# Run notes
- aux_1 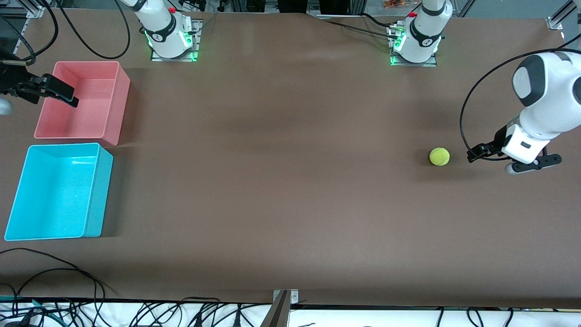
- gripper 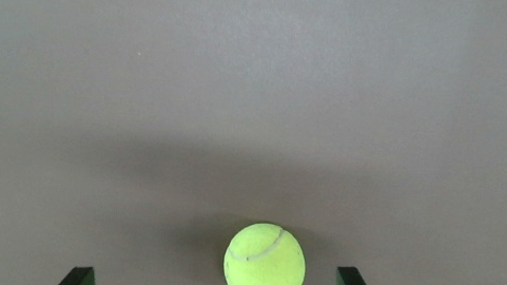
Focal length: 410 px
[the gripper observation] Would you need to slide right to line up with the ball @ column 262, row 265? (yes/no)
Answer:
Yes.
